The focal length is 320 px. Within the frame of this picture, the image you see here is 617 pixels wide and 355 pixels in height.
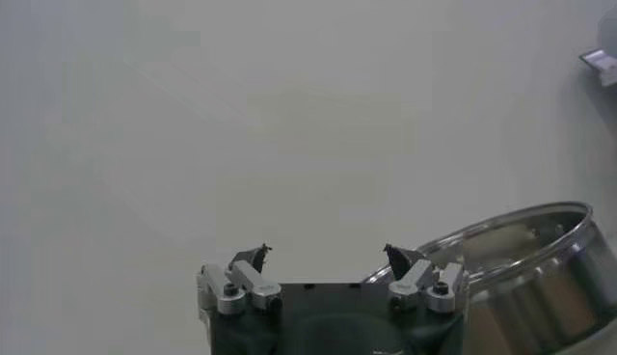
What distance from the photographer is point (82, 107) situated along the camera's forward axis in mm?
687

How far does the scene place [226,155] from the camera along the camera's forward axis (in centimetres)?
72.0

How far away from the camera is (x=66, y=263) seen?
63.9 centimetres

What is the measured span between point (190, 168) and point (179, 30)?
33.5 centimetres

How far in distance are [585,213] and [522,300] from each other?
141 mm

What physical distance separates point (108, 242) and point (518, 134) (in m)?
1.044

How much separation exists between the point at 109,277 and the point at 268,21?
0.686 metres

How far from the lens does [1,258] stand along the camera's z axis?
623 mm

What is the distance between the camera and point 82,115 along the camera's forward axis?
2.246 feet

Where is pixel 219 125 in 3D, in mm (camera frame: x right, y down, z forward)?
(-209, -121, 728)

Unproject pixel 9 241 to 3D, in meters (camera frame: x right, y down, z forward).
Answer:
(-0.602, 0.126, 0.629)

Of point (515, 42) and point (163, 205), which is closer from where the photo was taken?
point (163, 205)

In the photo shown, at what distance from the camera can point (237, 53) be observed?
0.763 m

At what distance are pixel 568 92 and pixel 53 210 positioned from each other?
1.356 meters

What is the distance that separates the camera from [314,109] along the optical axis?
2.531 ft

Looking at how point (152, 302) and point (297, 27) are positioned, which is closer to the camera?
point (152, 302)

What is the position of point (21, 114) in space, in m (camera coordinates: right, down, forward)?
(-0.612, -0.136, 0.666)

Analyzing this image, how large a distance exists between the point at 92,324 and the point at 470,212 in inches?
34.54

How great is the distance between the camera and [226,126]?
73.0cm

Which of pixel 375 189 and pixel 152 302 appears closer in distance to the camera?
pixel 152 302

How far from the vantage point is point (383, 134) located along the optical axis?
2.588 ft
